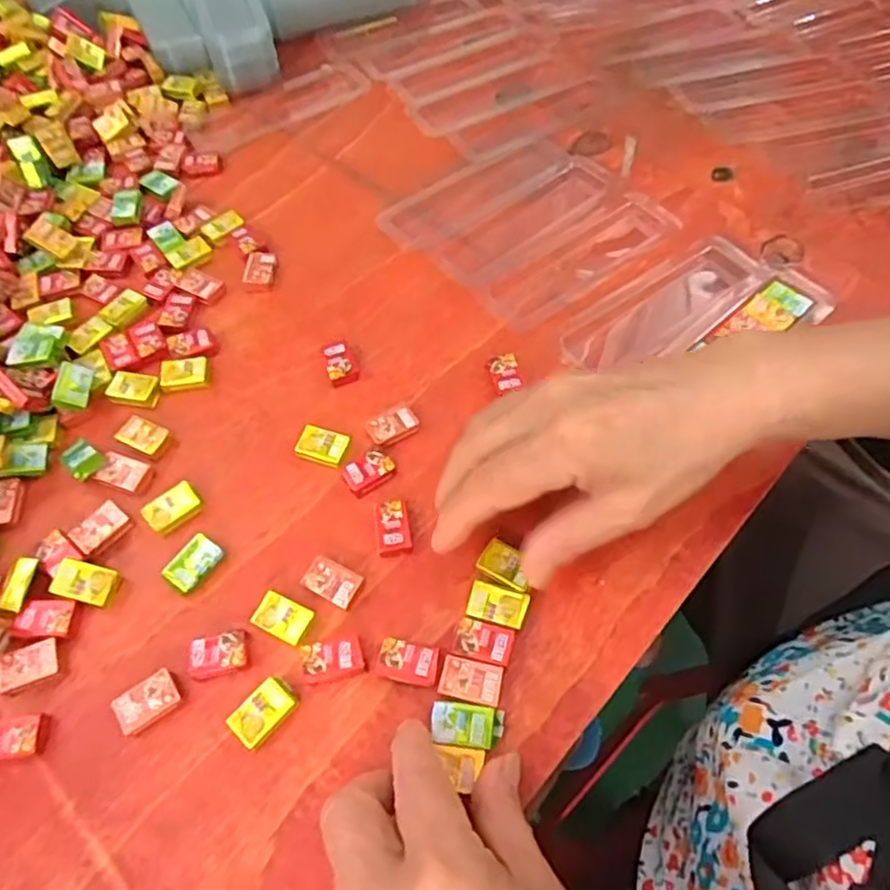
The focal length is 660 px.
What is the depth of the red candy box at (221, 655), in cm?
29.6
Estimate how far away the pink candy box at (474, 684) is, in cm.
28.6
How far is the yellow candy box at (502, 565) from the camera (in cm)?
31.2
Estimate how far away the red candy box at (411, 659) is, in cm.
29.3
